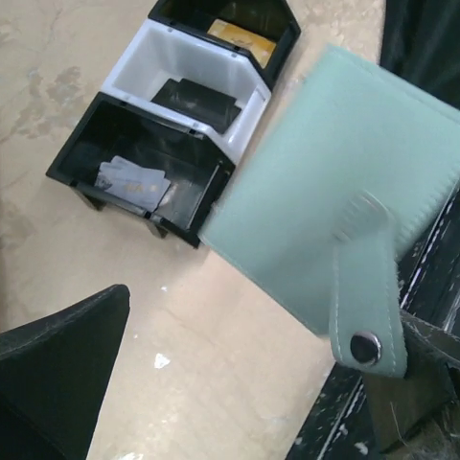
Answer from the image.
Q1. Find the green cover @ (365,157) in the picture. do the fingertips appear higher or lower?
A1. The fingertips are lower in the picture.

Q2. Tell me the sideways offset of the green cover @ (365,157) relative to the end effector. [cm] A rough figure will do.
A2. Roughly 5 cm to the right.

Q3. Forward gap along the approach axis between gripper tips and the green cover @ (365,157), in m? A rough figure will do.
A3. 0.04 m.

